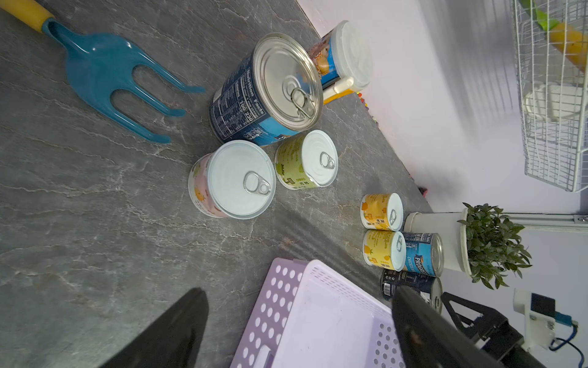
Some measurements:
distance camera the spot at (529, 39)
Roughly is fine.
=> 24 cm
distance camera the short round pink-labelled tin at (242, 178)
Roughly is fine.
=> 21 cm
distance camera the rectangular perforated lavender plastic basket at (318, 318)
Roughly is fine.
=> 34 cm
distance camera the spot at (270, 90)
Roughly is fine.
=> 18 cm
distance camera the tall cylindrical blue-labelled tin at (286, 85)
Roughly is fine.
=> 20 cm
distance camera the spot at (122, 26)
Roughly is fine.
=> 20 cm
